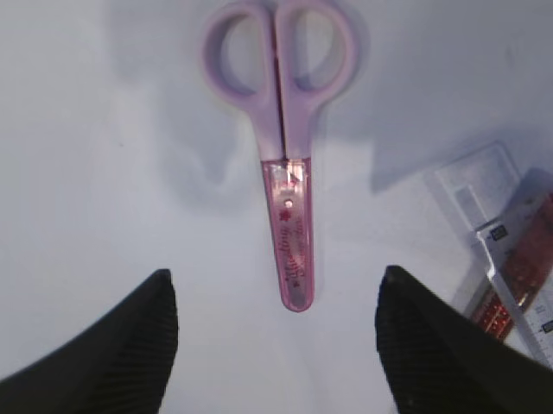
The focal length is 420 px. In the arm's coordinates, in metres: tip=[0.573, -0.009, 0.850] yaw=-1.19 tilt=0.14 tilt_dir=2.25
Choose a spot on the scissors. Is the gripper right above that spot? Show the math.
Scissors: pixel (282, 139)
Where the gripper would land: (288, 202)
Error right in the image ≈ -0.002 m
Error up in the image ≈ 0.024 m
Image right, in the arm's axes = (cos(yaw), sin(yaw)) = (cos(-1.19), sin(-1.19)) = (0.372, -0.928)
Image up, in the arm's axes = (-sin(yaw), cos(yaw)) = (0.928, 0.372)
Move = error right × image right + error up × image up = -0.002 × (0.372, -0.928) + 0.024 × (0.928, 0.372) = (0.022, 0.011) m
Goal = tip + move = (0.573, -0.009) + (0.022, 0.011) = (0.595, 0.002) m
Length of the move = √(0.022² + 0.011²) = 0.025 m
Lined up (within 0.02 m)? 0.025 ≥ 0.02, so no
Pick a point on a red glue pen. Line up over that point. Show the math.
Red glue pen: pixel (496, 316)
Where the gripper would land: (288, 202)
Error right in the image ≈ 0.082 m
Error up in the image ≈ -0.042 m
Image right, in the arm's axes = (cos(yaw), sin(yaw)) = (cos(-1.19), sin(-1.19)) = (0.372, -0.928)
Image up, in the arm's axes = (-sin(yaw), cos(yaw)) = (0.928, 0.372)
Move = error right × image right + error up × image up = 0.082 × (0.372, -0.928) + (-0.042) × (0.928, 0.372) = (-0.008, -0.092) m
Goal = tip + move = (0.573, -0.009) + (-0.008, -0.092) = (0.565, -0.101) m
Length of the move = √((-0.008)² + (-0.092)²) = 0.092 m
Lined up before moving (within 0.02 m)? 0.092 ≥ 0.02, so no
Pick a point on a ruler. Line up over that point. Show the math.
Ruler: pixel (501, 237)
Where the gripper would land: (288, 202)
Error right in the image ≈ 0.075 m
Error up in the image ≈ -0.004 m
Image right, in the arm's axes = (cos(yaw), sin(yaw)) = (cos(-1.19), sin(-1.19)) = (0.372, -0.928)
Image up, in the arm's axes = (-sin(yaw), cos(yaw)) = (0.928, 0.372)
Move = error right × image right + error up × image up = 0.075 × (0.372, -0.928) + (-0.004) × (0.928, 0.372) = (0.024, -0.071) m
Goal = tip + move = (0.573, -0.009) + (0.024, -0.071) = (0.597, -0.080) m
Length of the move = √(0.024² + (-0.071)²) = 0.075 m
Lined up before moving (within 0.02 m)? 0.075 ≥ 0.02, so no
